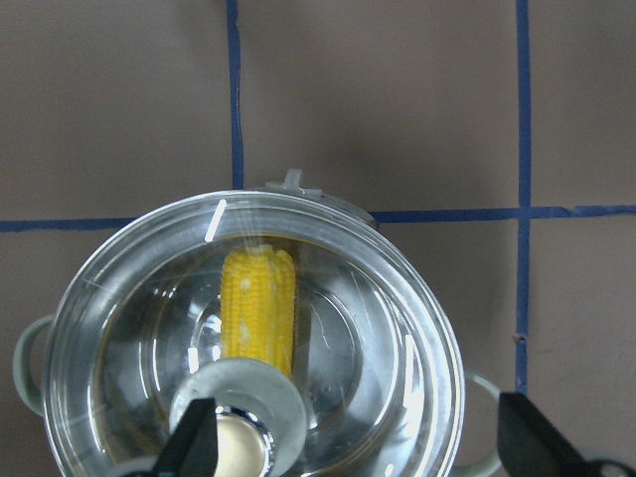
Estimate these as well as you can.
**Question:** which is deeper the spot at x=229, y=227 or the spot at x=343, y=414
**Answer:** For the spot at x=229, y=227 versus the spot at x=343, y=414, the deeper object is the spot at x=343, y=414.

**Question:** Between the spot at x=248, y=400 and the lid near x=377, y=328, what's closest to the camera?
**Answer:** Of the lid near x=377, y=328 and the spot at x=248, y=400, the one nearer the lens is the spot at x=248, y=400.

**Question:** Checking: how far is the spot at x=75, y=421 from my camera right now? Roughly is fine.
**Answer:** The camera is separated from the spot at x=75, y=421 by 28 cm.

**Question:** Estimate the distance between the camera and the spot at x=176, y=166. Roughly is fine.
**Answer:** The estimated depth of the spot at x=176, y=166 from the camera is 40 cm.

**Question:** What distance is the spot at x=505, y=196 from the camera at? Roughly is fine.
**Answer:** Seen from the camera, the spot at x=505, y=196 lies at a depth of 39 cm.

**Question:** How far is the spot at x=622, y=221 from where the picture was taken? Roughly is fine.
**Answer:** The depth of the spot at x=622, y=221 is 38 cm.

